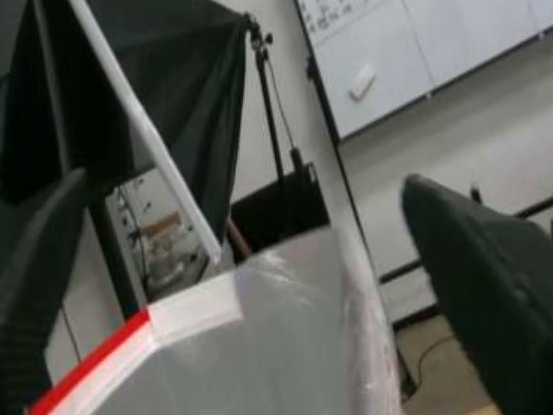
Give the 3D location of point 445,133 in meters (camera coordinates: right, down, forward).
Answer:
(0.890, -0.299, 2.770)

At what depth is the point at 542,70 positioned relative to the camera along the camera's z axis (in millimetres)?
2736

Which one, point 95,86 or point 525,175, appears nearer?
point 95,86

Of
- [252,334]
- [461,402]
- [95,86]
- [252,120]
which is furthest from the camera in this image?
[252,120]

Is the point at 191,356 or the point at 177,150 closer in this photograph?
the point at 191,356

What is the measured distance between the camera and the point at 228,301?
1.367ft

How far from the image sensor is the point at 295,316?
1.249ft

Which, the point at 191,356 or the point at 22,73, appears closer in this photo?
the point at 191,356

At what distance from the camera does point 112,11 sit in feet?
3.80

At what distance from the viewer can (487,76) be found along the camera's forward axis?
2.73 metres

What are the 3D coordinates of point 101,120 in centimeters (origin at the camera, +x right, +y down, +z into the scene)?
(-42.4, -15.6, 113.3)

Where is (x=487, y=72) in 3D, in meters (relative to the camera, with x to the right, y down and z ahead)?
(1.092, -0.535, 2.730)

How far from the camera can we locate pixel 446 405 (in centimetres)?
216.6

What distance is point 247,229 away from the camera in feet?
8.83

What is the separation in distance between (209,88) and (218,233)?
0.28 metres

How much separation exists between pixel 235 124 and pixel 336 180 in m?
1.56

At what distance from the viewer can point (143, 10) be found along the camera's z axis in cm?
119.8

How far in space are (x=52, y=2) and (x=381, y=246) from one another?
2.15 meters

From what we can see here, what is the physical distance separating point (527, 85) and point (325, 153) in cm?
107.2

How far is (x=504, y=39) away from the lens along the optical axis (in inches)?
93.48

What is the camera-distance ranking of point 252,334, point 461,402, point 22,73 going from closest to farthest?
point 252,334 < point 22,73 < point 461,402

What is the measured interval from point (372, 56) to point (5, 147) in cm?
183.9

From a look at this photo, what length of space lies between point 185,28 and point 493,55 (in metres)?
1.68
